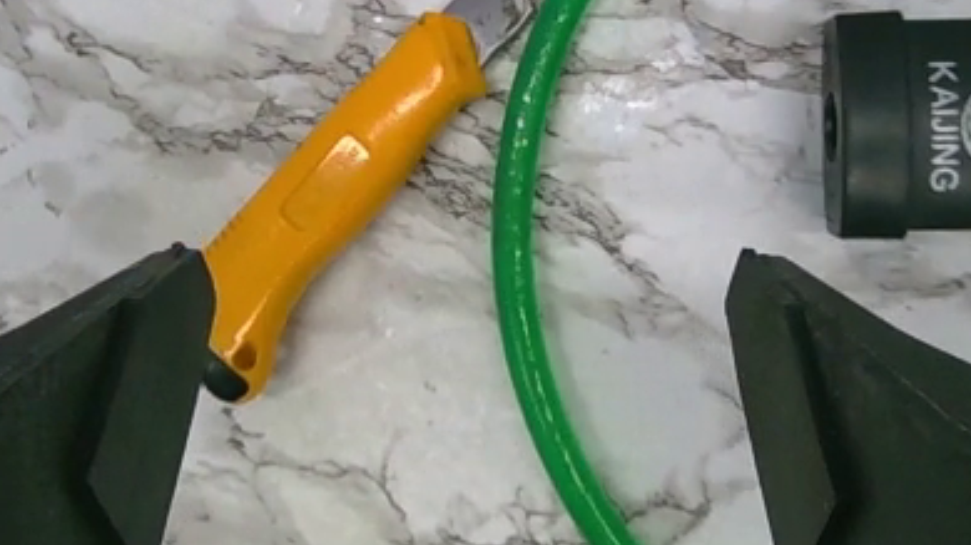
1. How close are the fingertips to the black padlock near (929,103), distance-wise? (in cm) Leave out the unit.
14.1
2. How far left/right must the TCP travel to sit in line with the yellow utility knife? (in cm) Leave out the unit. Use signs: + is right.
-3.5
3. How far must the end effector move forward until its tips are level with the yellow utility knife? (in cm) Leave out the unit.
9.5
